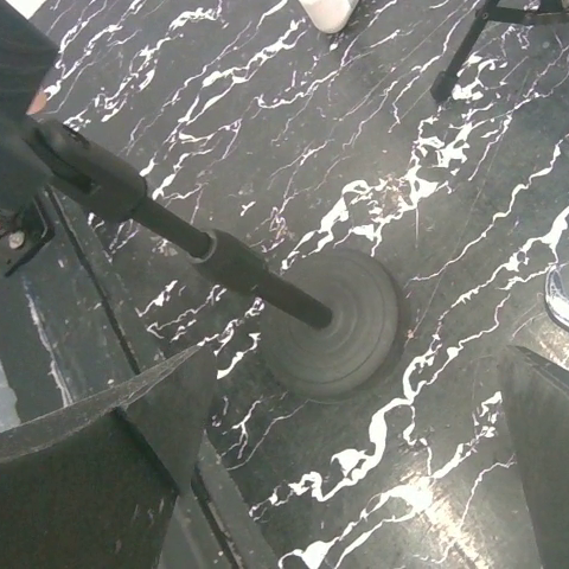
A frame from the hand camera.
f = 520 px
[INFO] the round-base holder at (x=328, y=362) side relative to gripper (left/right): Left
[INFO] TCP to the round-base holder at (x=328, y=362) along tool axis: 4 inches
